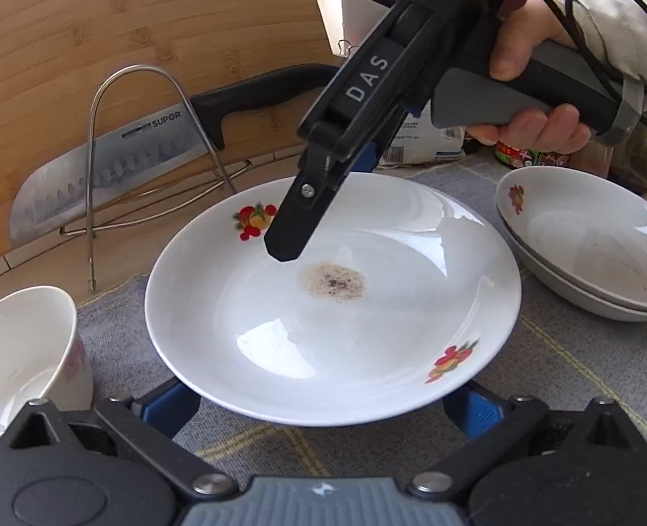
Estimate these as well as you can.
At which pixel can you see a white plate, and how far away, in cm?
column 327, row 328, 17.2cm
Find a white floral bowl. Give the pixel, then the depth in cm.
column 5, row 364, 16.0cm
Work out how far the spot at pixel column 264, row 96 is from the camera's viewpoint.
Approx. 27.3cm.
Distance of the spot at pixel column 611, row 280 from the lens?
Approx. 22.3cm.
